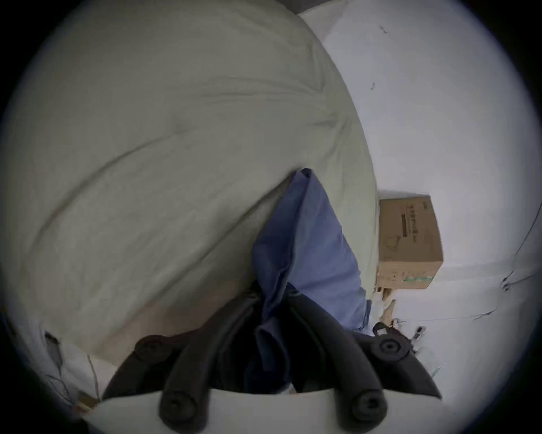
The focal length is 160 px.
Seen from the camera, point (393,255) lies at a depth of 85 centimeters.
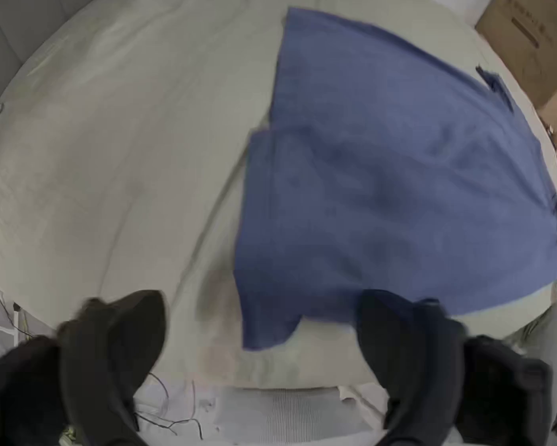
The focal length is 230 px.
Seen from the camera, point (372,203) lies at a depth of 16 centimeters.
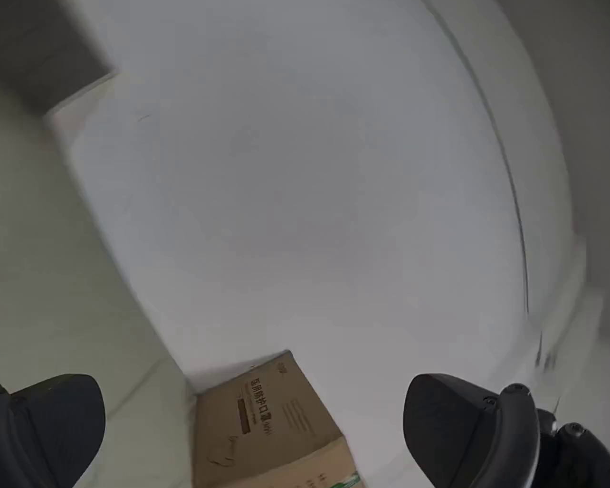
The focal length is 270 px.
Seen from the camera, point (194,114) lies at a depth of 98 centimeters.
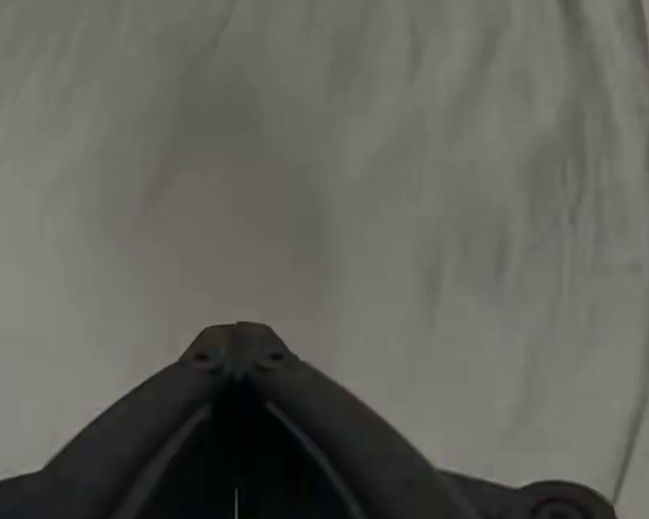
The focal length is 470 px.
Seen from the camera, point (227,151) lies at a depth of 20 centimeters.
